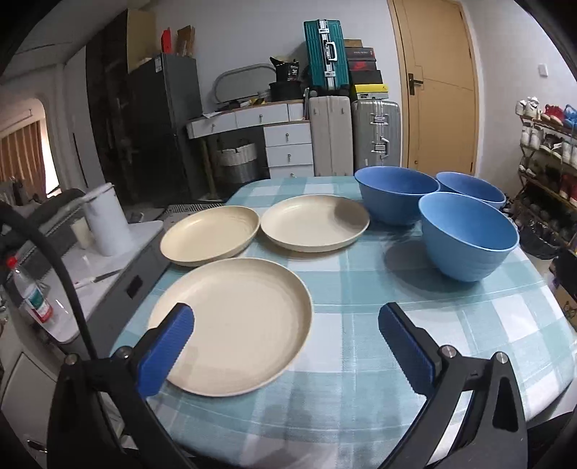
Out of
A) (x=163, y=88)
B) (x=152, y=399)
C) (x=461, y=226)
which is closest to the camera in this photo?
(x=152, y=399)

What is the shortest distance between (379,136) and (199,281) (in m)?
1.519

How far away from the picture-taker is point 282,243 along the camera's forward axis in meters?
0.340

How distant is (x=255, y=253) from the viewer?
35.9cm

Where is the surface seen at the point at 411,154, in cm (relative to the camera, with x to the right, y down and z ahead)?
(121.5, -83.6, 179.7)

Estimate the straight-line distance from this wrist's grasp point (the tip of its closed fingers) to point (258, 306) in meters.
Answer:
0.139

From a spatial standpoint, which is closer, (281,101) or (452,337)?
(452,337)

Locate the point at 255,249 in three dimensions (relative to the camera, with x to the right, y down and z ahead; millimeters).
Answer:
(-52, 15, 367)

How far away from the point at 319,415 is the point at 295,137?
160.0 cm

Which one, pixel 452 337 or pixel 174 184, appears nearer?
pixel 452 337

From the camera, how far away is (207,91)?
5.597ft

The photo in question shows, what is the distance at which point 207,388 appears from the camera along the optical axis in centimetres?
16.9

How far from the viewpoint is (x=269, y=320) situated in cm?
24.0

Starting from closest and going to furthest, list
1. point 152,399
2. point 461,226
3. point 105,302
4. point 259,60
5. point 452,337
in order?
point 152,399, point 452,337, point 461,226, point 105,302, point 259,60

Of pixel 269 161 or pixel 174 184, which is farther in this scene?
pixel 174 184

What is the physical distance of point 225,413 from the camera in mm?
151

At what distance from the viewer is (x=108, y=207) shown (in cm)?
52.5

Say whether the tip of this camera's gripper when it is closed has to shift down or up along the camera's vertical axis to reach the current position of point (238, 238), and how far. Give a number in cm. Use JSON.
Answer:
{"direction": "up", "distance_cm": 3.8}

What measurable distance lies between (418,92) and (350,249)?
6.890 feet

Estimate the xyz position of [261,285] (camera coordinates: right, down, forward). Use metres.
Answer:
(-0.033, 0.059, 0.285)

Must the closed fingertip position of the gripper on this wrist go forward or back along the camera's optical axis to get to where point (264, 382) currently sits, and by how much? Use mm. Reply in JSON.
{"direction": "forward", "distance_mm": 32}

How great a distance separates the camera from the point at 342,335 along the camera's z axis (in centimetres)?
21.7

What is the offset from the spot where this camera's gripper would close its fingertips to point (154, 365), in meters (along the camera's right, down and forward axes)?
(-0.051, 0.014, -0.066)

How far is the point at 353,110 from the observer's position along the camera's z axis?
1.312m

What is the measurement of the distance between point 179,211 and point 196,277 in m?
1.687

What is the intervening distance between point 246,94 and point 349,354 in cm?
209.6

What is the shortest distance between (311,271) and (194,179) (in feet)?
5.986
